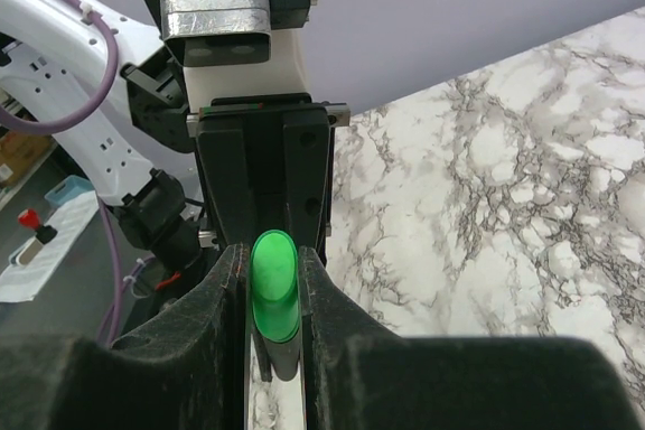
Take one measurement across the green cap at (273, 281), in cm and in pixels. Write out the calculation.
Actual size: about 3.6 cm
Endpoints: (272, 231), (276, 341)
Size in pixels = sqrt((276 - 272)^2 + (341 - 231)^2) = 110 px
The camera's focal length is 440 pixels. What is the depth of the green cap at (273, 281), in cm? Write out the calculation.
Distance = focal length * actual size / size in pixels = 440 * 3.6 / 110 = 14.4 cm
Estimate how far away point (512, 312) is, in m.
0.36
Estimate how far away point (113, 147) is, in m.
0.51
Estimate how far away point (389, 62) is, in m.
0.72
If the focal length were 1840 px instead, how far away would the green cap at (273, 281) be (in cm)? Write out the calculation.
Distance = focal length * actual size / size in pixels = 1840 * 3.6 / 110 = 60.2 cm
